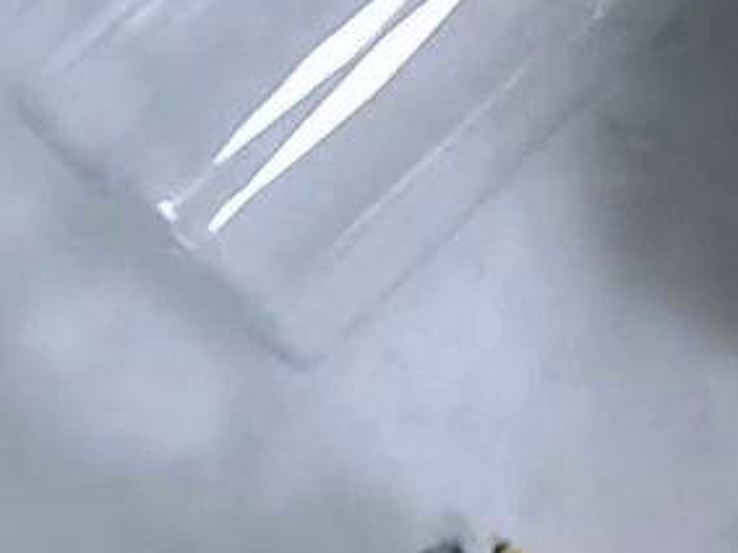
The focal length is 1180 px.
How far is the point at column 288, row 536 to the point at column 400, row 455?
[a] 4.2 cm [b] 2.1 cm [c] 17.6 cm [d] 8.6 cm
[b]
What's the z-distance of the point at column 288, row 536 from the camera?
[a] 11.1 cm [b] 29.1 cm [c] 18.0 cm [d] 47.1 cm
[c]
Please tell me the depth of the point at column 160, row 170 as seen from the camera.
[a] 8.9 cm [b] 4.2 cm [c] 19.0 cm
[c]
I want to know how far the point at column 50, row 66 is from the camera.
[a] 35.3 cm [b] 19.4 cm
[b]
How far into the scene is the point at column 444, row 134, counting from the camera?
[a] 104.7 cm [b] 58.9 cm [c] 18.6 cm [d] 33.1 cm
[c]
